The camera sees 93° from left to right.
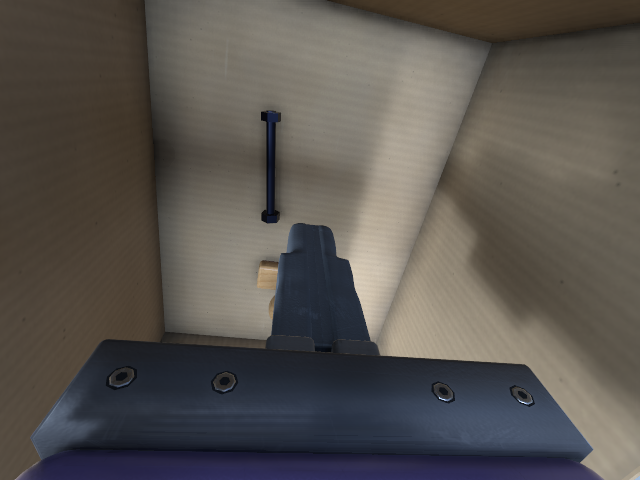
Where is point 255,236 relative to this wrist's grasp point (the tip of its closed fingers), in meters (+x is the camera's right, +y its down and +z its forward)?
(-0.063, -0.008, 0.171)

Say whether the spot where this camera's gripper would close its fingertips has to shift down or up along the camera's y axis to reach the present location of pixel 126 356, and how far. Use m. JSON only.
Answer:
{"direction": "down", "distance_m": 0.018}

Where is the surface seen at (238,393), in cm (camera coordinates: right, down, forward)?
(-1.5, 2.8, 5.5)

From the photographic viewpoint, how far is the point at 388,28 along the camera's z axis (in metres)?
0.244

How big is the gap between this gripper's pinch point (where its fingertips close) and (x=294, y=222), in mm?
169

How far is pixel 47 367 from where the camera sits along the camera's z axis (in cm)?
17.4

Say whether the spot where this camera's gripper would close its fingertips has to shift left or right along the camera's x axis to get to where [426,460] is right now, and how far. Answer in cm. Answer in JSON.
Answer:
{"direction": "right", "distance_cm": 2.4}

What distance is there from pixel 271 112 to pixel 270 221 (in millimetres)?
98

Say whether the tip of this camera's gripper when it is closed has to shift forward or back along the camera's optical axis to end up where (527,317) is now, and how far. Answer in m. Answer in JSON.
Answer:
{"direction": "forward", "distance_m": 0.030}

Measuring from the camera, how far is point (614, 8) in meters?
0.135

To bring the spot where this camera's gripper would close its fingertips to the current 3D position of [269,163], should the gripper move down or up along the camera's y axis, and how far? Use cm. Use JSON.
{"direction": "up", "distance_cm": 7.3}

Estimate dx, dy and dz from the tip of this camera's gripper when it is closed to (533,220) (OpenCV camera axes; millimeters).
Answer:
(137, -17, 35)

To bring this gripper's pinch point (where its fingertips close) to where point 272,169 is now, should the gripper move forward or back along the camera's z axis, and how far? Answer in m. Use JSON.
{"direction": "forward", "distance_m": 0.124}

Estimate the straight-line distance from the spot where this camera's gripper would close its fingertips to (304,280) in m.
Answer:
0.050

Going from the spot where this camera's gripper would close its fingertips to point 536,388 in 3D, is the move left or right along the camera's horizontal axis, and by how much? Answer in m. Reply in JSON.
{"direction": "right", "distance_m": 0.053}

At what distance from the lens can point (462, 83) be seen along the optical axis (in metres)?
0.267

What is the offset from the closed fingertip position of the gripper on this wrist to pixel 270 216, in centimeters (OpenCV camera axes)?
(-4.2, -2.7, 14.1)

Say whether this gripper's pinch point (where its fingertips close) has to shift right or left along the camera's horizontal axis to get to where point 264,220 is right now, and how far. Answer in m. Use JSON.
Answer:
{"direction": "left", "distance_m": 0.048}
